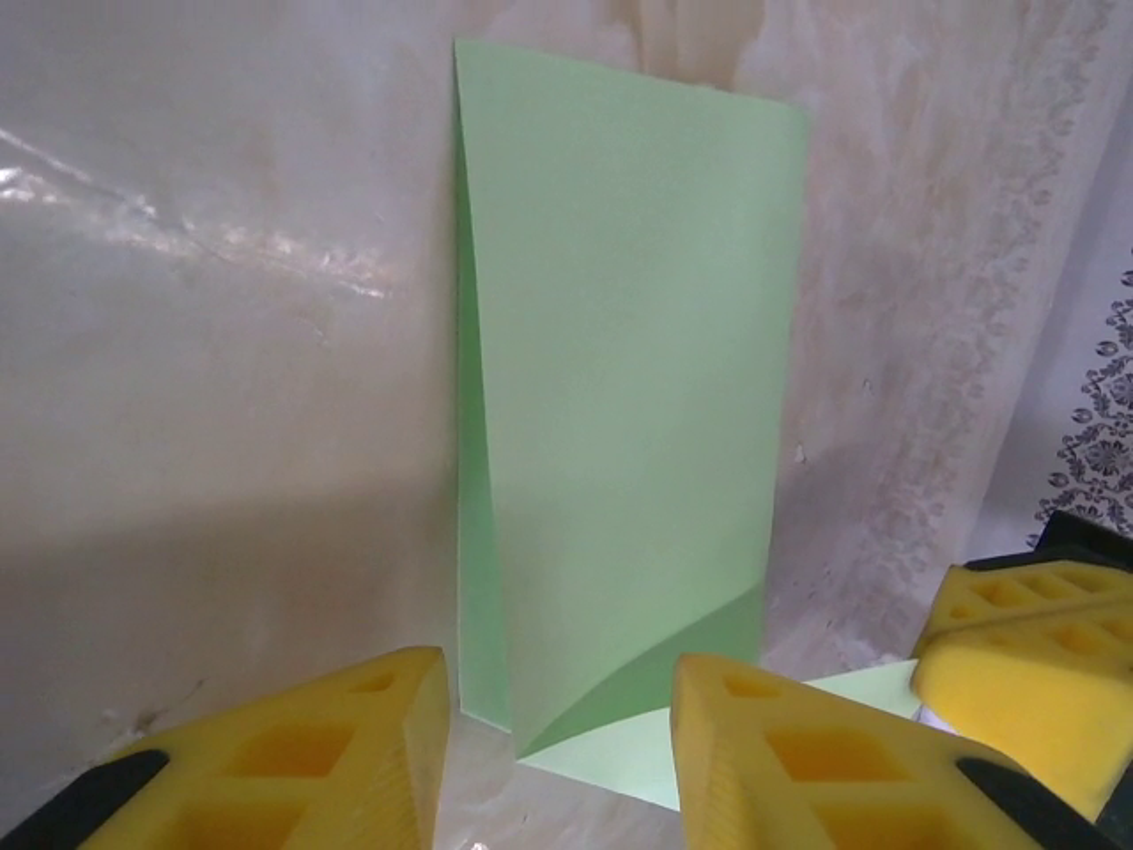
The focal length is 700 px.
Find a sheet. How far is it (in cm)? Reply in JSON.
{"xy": [620, 392], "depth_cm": 11.9}
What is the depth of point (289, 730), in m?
0.07
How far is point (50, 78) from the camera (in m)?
0.05
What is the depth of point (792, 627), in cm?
25.4
